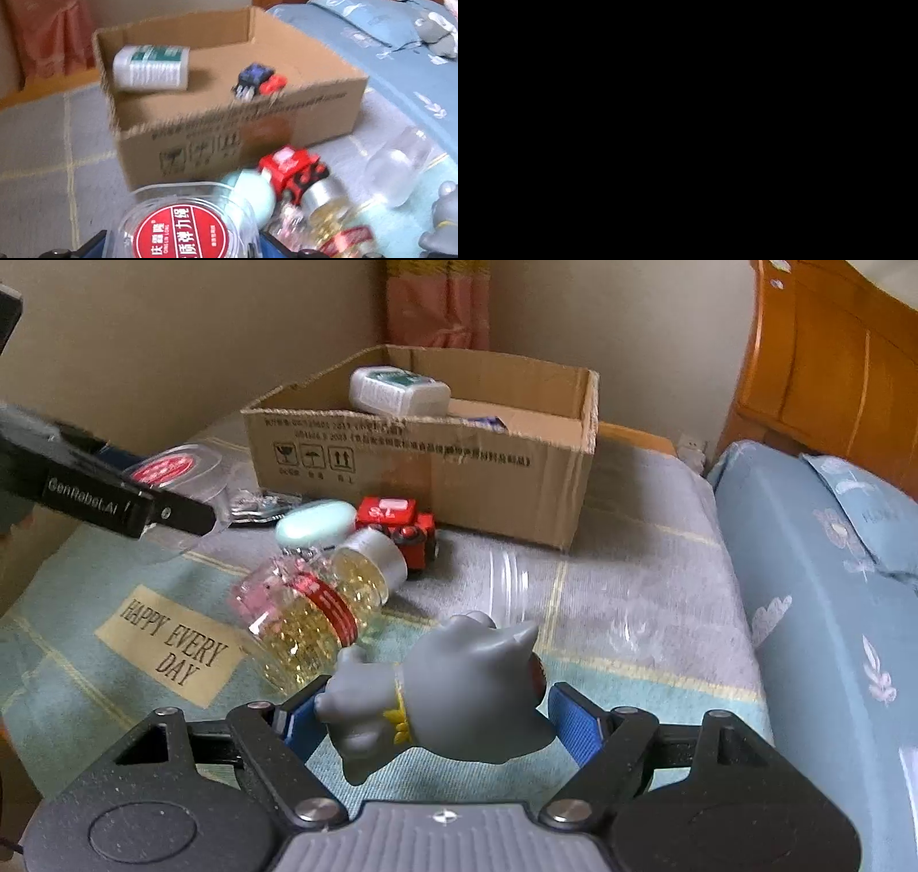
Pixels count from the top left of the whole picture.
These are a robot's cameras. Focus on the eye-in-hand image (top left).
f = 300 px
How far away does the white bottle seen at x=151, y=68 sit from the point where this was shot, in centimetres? Close to 31.3 cm.
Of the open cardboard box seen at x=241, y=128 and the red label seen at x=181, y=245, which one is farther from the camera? The open cardboard box is the farther one.
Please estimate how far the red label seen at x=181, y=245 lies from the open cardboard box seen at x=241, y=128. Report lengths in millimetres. approx 143 mm
